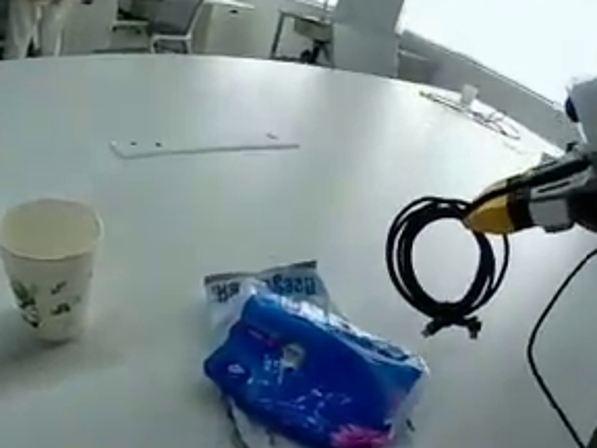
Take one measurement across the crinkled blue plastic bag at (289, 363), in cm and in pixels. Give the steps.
True span ≈ 13.0 cm
Endpoints: (228, 331), (402, 423)
Apparent span = √((402 - 228)² + (423 - 331)²) = 197 px
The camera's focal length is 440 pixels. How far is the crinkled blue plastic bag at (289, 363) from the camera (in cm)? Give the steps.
Depth = focal length · true span / apparent span = 440 · 13.0 / 197 = 29.0 cm
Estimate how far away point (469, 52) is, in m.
2.400
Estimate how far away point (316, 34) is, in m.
2.928
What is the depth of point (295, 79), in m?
1.089
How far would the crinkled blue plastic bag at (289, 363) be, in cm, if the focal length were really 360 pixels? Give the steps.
Depth = focal length · true span / apparent span = 360 · 13.0 / 197 = 23.8 cm
